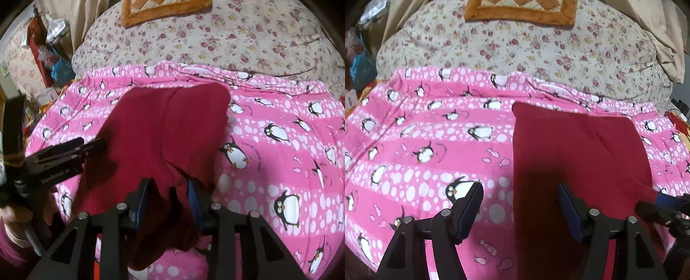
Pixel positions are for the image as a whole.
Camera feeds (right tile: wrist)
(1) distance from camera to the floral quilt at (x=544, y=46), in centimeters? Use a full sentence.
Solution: The depth at the floral quilt at (x=544, y=46) is 40 cm.
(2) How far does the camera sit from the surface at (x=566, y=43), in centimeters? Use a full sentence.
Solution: In camera coordinates, the surface at (x=566, y=43) has a depth of 40 cm.
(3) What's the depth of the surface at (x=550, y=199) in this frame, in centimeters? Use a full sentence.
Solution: Along the camera's viewing axis, the surface at (x=550, y=199) is 12 cm out.
